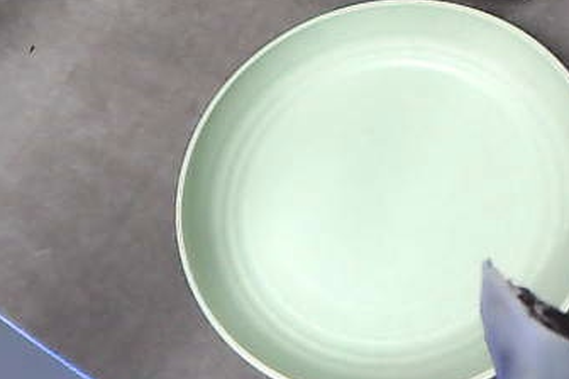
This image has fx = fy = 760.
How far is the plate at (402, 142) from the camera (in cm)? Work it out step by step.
Actual span ~ 19.9 cm
Opposite edges: (229, 343), (552, 56)
Apparent span = sqrt((552 - 229)**2 + (343 - 56)**2) = 432 px
Distance = focal length * actual span / apparent span = 760 * 19.9 / 432 = 35.0 cm
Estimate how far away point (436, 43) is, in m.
0.39
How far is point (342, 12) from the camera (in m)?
0.40
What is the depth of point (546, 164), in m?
0.35
